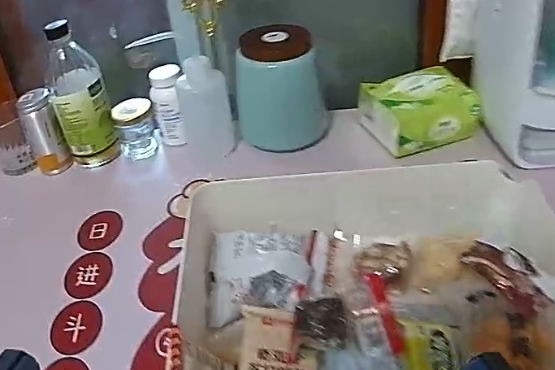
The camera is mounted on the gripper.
Should someone behind the camera, looking the same way, grab the green pack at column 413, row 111 with their left or right hand to avoid reaching across their body?
Right
If this photo were flipped top-to-bottom, which side of the green pack would the teal canister be on: right or left?
Left
